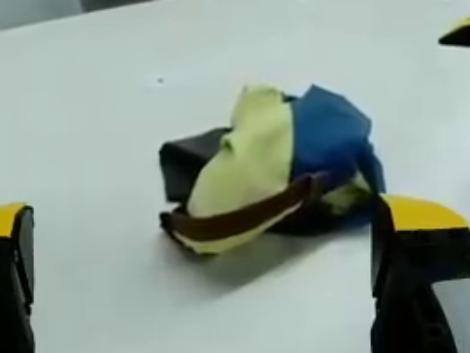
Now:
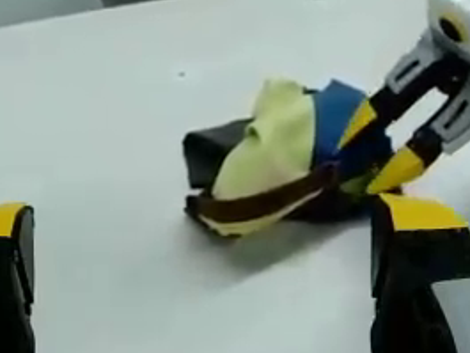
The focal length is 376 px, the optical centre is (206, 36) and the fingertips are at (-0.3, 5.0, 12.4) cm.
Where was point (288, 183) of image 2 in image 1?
[265, 198]
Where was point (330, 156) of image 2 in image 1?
[309, 168]
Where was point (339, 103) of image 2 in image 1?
[319, 110]
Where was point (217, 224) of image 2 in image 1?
[192, 242]
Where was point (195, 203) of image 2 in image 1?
[170, 220]
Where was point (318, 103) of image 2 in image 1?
[297, 111]
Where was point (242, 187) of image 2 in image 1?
[217, 202]
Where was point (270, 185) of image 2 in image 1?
[246, 200]
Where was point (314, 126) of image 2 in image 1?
[293, 136]
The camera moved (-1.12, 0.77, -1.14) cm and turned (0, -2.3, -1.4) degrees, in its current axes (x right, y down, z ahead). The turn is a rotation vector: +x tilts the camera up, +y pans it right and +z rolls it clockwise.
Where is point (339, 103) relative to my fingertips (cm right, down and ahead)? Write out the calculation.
Match in image 1: (319, 110)
Lens distortion: small
Corrected for the turn = (319, 110) rotated by (0, 2.3, 1.4) degrees = (334, 114)
Shift in y = 114 - 103 = 11 px
Pixels from centre = 114 - 36 = 78 px
Depth = (focal length * move down - pixels from centre * move ahead) / shift = (376 * 0.77 - 78 * (-1.14)) / 11 = (289.52 - (-88.92)) / 11 = 378.44 / 11 = 34.4 cm
Right of the camera: about 12.9 cm
Down from the camera: about 6.6 cm
From the fingertips = (right, down, depth) - fingertips = (12.9, 6.6, 34.4) - (-0.3, 5.0, 12.4) = (13.2, 1.6, 22.0) cm
Between the fingers? no
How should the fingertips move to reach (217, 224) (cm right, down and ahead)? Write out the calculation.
Match in image 1: (192, 242)
Lens distortion: too large to triangulate
Depth by eye: about 24.7 cm
Right of the camera: about 0.8 cm
Down from the camera: about 13.6 cm
From the fingertips = (right, down, depth) - fingertips = (0.8, 13.6, 24.7) - (-0.3, 5.0, 12.4) = (1.1, 8.6, 12.3) cm
Between the fingers? no
